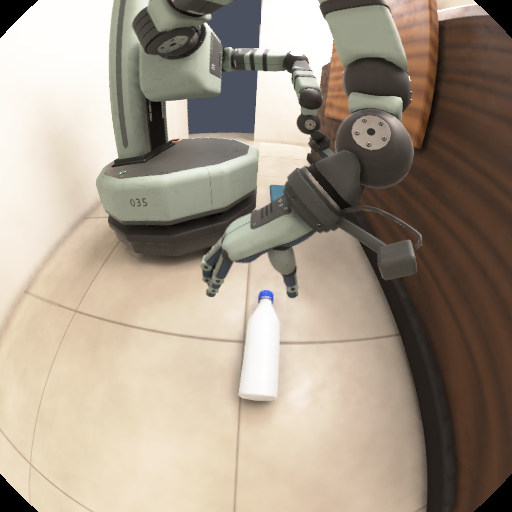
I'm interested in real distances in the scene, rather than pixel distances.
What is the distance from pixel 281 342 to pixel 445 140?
562mm

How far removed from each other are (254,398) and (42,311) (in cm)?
63.2

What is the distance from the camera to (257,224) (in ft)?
0.578

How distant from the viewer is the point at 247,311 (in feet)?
1.410

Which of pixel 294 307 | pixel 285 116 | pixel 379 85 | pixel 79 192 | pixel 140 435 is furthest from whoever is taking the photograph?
pixel 285 116

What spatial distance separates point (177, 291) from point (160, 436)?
326 millimetres

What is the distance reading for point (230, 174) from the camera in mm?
429

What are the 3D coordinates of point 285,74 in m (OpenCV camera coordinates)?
(0.275, -1.690, 1.335)

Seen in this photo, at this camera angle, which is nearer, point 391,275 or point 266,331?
point 391,275

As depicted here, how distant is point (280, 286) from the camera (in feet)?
1.597

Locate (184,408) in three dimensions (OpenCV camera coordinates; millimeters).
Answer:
(-124, 264, 265)

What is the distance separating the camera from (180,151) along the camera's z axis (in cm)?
52.6

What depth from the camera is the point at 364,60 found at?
0.094m

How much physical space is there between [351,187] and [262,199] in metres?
0.720

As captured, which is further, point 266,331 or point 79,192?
point 79,192

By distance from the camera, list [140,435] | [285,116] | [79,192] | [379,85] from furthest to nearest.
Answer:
[285,116], [79,192], [140,435], [379,85]

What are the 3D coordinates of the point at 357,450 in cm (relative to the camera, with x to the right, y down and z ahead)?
(17.8, 34.1, 20.4)

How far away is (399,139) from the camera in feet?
0.333

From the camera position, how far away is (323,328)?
0.403 m

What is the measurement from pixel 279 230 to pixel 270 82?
2.026 metres

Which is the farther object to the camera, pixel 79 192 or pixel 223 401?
pixel 79 192

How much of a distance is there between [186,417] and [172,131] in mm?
2003

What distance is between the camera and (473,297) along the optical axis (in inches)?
7.95
